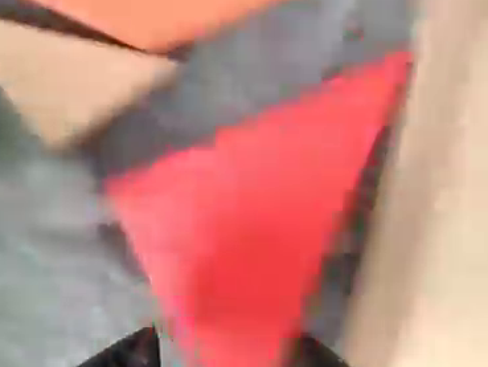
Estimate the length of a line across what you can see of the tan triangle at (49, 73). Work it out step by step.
Real size ~ 2.0 cm
Endpoints: (36, 131), (59, 33)
Apparent size = sqrt((59 - 36)**2 + (131 - 33)**2) = 101 px
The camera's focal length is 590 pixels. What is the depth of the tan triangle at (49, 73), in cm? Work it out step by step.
Distance from the camera = focal length * real size / apparent size = 590 * 2.0 / 101 = 11.7 cm
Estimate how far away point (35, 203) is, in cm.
13.8
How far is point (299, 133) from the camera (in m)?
0.12
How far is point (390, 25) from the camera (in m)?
0.12
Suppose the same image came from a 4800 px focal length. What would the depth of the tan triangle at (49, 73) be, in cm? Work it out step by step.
Distance from the camera = focal length * real size / apparent size = 4800 * 2.0 / 101 = 95.0 cm
